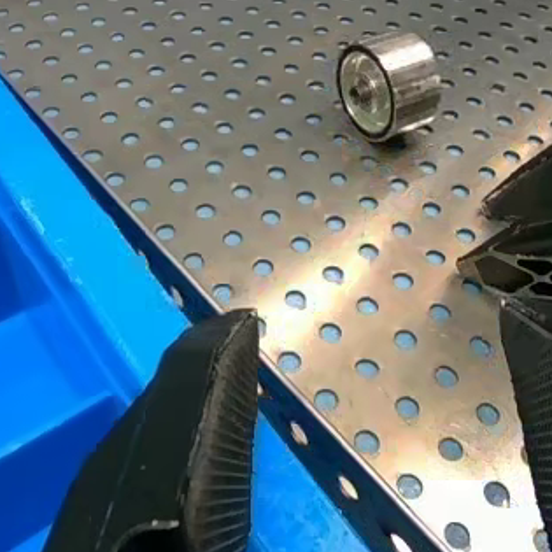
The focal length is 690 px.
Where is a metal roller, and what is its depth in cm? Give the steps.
Location: (389, 88)
Opposite edges: (375, 37), (404, 133)
Apparent size = sqrt((404 - 375)^2 + (133 - 37)^2) = 100 px
Actual size: about 3.9 cm
Depth = focal length * actual size / apparent size = 690 * 3.9 / 100 = 26.9 cm
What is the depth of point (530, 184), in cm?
24.1
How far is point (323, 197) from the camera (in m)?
0.26
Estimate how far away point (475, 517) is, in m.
0.18
